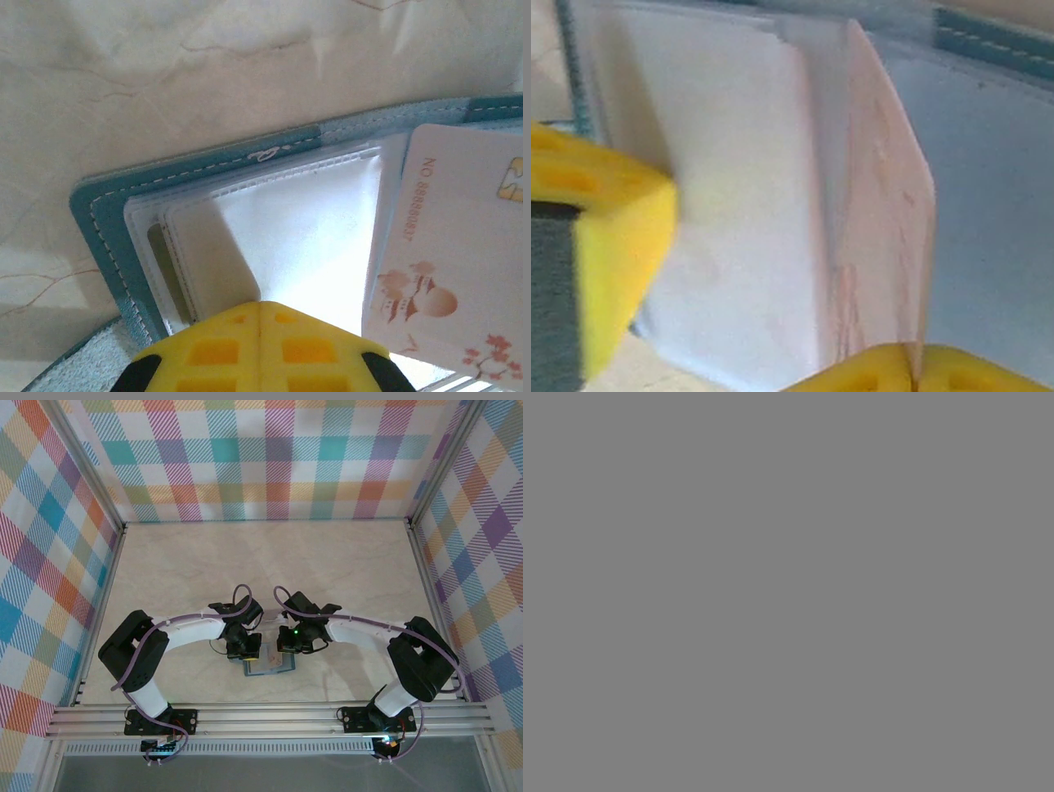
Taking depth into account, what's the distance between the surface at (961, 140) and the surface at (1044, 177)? 1.5 centimetres.
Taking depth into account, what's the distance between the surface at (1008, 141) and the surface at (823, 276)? 4.9 centimetres.
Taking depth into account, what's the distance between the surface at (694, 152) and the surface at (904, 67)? 5.1 centimetres.
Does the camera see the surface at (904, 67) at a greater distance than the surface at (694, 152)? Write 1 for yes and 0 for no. 0
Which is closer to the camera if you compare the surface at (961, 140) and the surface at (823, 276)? The surface at (961, 140).
